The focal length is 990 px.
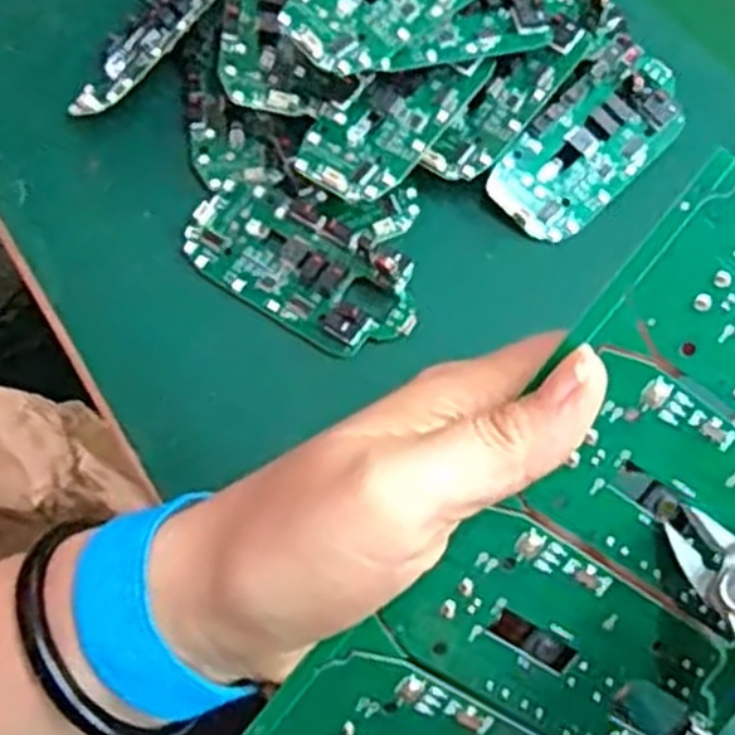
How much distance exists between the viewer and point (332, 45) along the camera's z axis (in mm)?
372

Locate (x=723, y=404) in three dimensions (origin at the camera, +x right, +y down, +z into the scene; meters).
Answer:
(0.086, 0.009, 0.234)

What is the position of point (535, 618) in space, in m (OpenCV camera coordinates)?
(0.043, 0.063, 0.253)

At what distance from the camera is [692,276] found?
0.221 m

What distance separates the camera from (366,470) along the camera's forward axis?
214 mm

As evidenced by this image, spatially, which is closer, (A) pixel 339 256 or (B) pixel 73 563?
(B) pixel 73 563

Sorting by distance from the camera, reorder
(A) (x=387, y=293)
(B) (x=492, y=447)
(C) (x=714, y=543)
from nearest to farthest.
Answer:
(B) (x=492, y=447) < (C) (x=714, y=543) < (A) (x=387, y=293)

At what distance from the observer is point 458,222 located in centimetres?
39.7

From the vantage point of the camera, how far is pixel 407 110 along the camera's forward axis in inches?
15.33

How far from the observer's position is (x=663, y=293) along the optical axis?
222mm

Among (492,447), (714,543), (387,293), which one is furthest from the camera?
(387,293)

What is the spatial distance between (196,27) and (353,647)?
0.291 metres

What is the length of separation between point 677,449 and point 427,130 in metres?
0.194

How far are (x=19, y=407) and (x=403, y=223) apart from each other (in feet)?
0.836

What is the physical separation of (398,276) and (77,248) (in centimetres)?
13.3

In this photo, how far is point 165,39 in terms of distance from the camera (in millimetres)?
428

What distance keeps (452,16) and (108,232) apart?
16.5 centimetres

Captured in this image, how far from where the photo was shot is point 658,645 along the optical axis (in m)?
0.259

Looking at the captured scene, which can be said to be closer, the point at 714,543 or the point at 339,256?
the point at 714,543

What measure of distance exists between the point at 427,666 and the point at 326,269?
0.178m

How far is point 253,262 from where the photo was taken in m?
0.396

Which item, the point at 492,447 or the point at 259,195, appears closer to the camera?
the point at 492,447

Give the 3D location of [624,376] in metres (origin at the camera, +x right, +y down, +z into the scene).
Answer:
(0.061, 0.002, 0.230)
